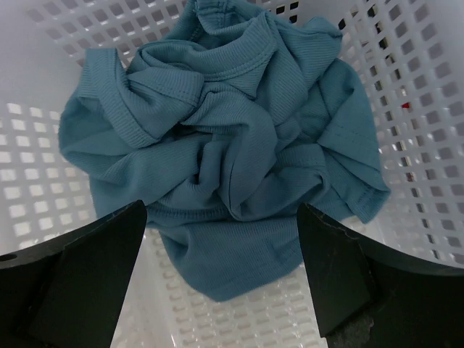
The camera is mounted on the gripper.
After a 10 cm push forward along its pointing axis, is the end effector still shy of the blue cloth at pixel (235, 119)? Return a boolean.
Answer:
false
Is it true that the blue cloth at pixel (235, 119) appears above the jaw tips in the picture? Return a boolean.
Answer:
true
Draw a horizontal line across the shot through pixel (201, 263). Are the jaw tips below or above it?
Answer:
above
